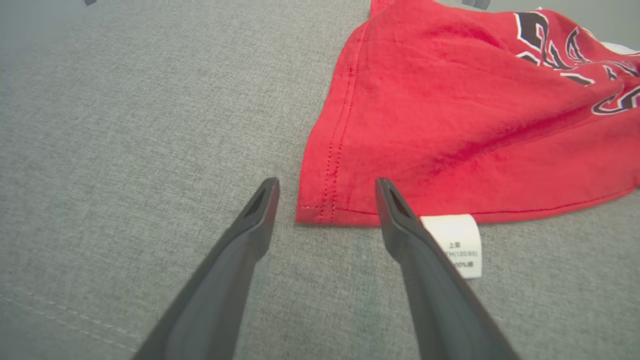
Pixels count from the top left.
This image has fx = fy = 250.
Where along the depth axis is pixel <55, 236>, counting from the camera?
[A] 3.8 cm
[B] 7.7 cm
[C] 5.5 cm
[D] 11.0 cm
[D]
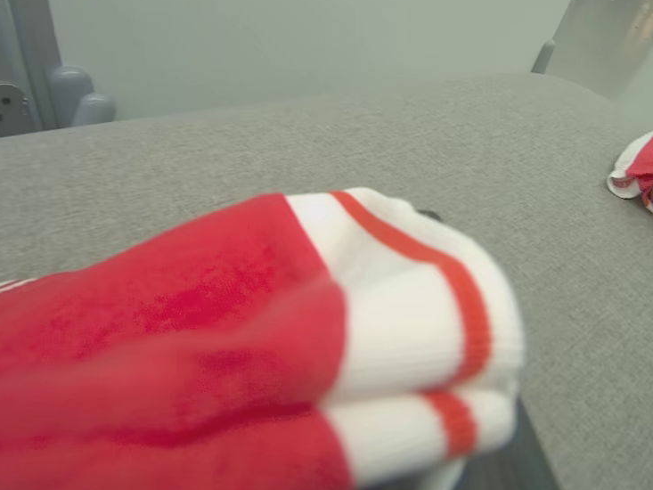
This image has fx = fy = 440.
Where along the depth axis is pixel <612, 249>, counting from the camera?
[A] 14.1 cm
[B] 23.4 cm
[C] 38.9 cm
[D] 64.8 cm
[B]
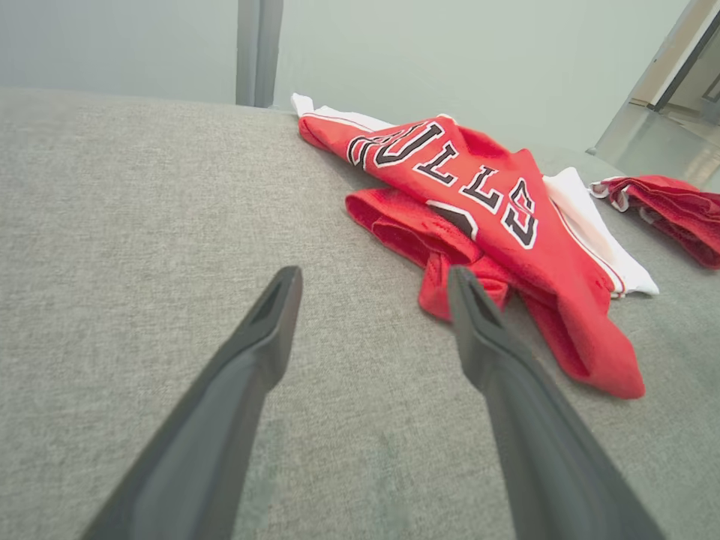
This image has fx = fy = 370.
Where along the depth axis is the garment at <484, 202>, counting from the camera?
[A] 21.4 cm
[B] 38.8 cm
[A]
